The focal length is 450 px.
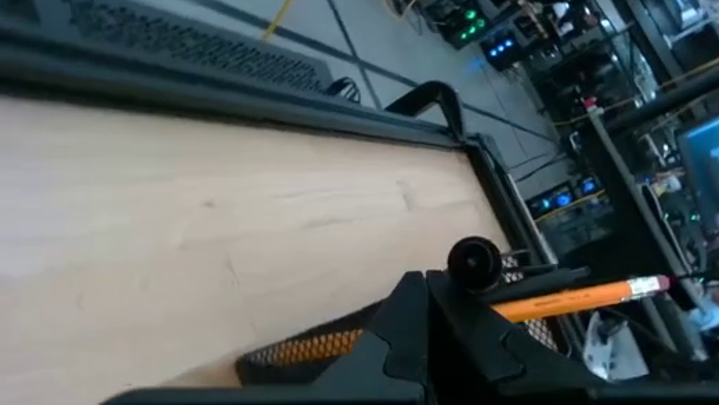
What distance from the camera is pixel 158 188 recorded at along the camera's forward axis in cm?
18.9

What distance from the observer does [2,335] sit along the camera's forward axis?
12.9 cm

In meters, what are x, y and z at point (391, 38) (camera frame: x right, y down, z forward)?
(0.213, -1.062, 2.894)

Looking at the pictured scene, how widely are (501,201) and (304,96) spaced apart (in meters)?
0.33

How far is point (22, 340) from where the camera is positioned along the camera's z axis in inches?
5.18

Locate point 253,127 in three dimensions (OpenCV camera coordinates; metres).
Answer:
(-0.059, -0.042, 0.255)

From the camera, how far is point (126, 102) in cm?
19.6

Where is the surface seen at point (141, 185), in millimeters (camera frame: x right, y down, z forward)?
(-88, -7, 184)

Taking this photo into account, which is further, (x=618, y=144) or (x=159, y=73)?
(x=618, y=144)

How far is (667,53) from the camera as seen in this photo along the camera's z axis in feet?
11.85

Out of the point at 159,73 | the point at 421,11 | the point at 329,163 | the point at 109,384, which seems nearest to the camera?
the point at 109,384

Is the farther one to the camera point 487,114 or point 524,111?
point 524,111

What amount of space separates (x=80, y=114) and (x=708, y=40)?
14.770 feet

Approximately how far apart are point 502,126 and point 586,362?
353.3 cm

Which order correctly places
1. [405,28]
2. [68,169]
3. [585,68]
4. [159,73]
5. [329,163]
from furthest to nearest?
[585,68] → [405,28] → [329,163] → [159,73] → [68,169]

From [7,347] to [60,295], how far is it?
2.0cm

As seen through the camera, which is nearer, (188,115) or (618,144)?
(188,115)

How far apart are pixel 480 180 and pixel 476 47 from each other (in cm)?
395.3

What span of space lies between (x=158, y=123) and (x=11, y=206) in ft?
0.24

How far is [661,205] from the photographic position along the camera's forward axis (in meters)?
0.97

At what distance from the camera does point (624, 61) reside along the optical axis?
3819mm

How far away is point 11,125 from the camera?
157 millimetres

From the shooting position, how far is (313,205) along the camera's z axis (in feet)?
0.87
